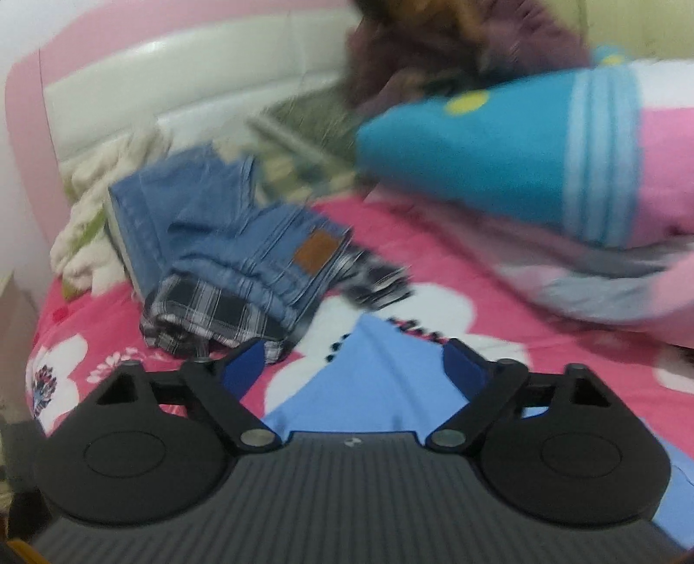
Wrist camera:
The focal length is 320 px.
> Could you tell me how far apart the spot at pixel (588,435) and the spot at pixel (271,222) really are? Give it in m. Format: JSON
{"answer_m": 0.41}
> Tell which is farther away: the spot at pixel (536,194) or the spot at pixel (588,435). Format: JSON
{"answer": "spot at pixel (536,194)"}
> If I drew a straight line from the spot at pixel (399,255) to the spot at pixel (282,149), how long would it be? Give it in m. Format: JSON
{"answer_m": 0.37}
